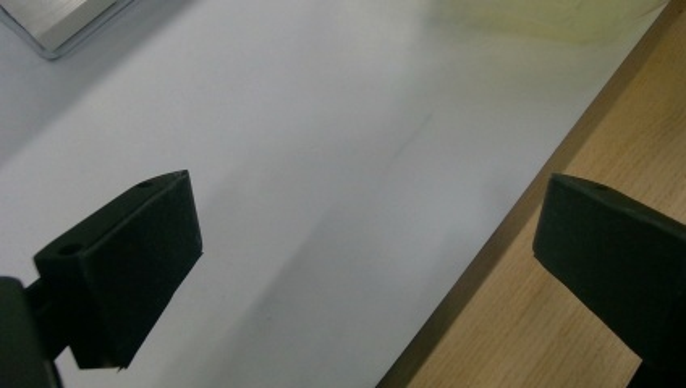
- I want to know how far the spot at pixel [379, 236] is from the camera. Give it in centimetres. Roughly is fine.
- It's roughly 12 centimetres from the lens.
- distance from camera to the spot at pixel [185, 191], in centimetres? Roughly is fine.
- The camera is 9 centimetres from the spot at pixel [185, 191].
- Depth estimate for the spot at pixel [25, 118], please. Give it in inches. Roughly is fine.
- I'd say 8 inches.
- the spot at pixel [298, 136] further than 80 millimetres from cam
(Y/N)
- Y
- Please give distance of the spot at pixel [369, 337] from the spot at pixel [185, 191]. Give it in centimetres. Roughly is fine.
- The distance is about 7 centimetres.
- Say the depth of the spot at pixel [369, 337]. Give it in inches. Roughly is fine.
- Its depth is about 4 inches.
